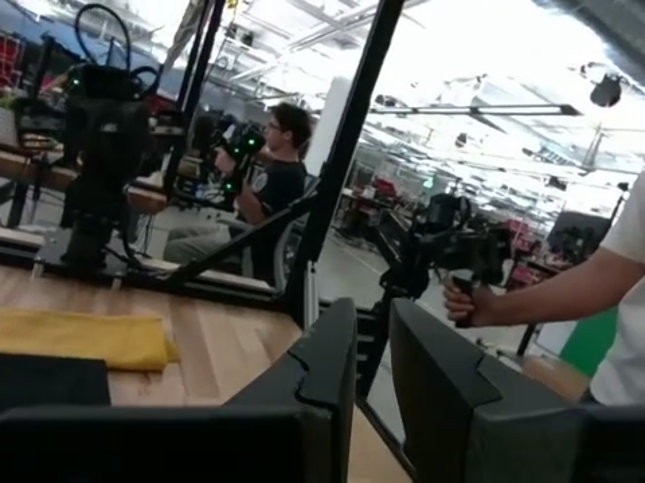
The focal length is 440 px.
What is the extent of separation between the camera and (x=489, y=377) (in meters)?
0.065

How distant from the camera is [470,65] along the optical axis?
4.351 metres

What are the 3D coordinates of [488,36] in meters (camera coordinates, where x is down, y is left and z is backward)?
(-1.811, -1.467, -3.784)

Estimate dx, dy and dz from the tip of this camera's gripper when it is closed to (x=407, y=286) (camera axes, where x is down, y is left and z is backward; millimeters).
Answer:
(72, -159, -771)

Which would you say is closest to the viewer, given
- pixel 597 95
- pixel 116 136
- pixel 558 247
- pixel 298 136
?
pixel 116 136

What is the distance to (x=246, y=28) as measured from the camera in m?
4.730

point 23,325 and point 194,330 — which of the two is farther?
point 194,330

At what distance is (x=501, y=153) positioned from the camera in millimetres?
4787

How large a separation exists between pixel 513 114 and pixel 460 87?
2.245 feet

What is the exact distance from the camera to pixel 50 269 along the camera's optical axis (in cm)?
66.0

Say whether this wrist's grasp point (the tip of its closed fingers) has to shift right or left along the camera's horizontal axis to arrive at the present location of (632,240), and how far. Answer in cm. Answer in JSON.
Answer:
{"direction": "right", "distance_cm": 44.4}

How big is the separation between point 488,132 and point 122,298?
4850mm

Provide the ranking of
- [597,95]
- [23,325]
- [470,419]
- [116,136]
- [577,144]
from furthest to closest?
[577,144] > [597,95] > [116,136] > [23,325] > [470,419]

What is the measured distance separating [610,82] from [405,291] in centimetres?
392.5

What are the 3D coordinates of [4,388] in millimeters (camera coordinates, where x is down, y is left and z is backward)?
(128, 276, -385)

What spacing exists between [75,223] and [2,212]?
1695 mm

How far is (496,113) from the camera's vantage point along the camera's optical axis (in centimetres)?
452.4

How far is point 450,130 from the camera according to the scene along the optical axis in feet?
16.349

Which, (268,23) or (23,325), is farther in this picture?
(268,23)

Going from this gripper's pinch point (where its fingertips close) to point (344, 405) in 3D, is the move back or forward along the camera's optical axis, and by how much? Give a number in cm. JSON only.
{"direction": "back", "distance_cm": 4.0}

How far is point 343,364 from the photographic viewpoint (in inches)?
2.77

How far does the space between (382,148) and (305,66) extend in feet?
4.187

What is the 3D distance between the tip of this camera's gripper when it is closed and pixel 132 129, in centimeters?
53.4

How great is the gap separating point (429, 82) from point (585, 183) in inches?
78.54

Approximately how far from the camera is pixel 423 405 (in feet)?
0.259

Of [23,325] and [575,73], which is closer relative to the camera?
[23,325]

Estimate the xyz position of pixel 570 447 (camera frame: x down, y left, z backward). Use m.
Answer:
(0.019, -0.023, -0.039)
